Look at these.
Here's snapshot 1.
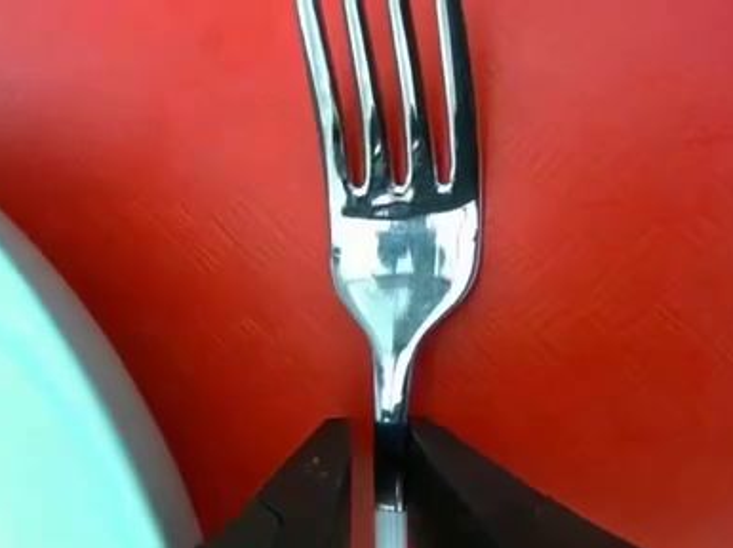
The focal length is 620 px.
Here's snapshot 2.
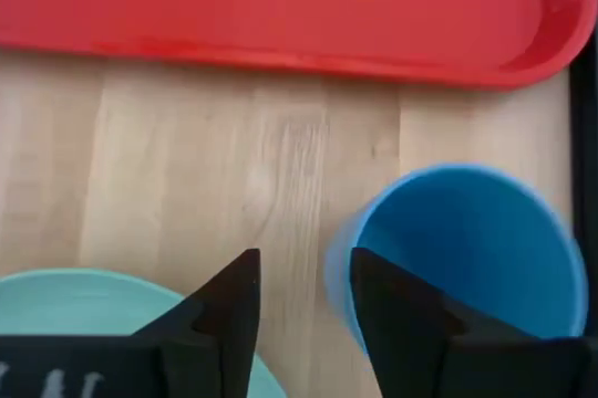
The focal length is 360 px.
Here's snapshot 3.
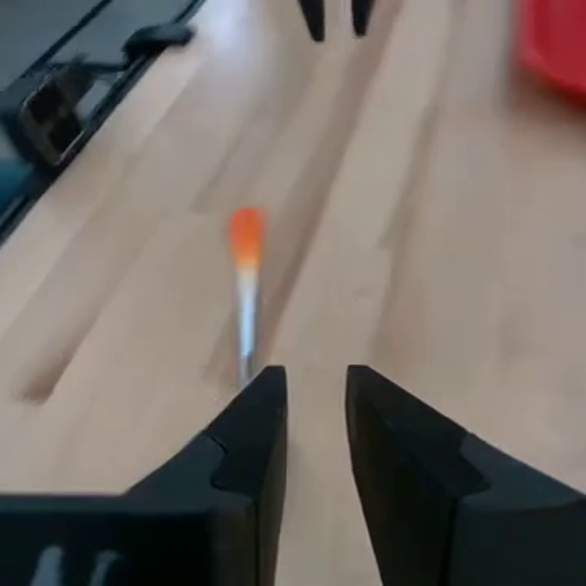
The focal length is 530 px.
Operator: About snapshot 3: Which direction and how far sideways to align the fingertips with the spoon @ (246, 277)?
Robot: With respect to the gripper tips, the lateral displacement of the spoon @ (246, 277) is 1.8 cm to the left.
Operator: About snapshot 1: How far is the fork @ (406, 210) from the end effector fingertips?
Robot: Measured from the fingertips, the fork @ (406, 210) is 4.3 cm away.
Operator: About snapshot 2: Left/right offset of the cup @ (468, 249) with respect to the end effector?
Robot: Compared with the fingertips, the cup @ (468, 249) sits off to the side by 7.8 cm to the right.
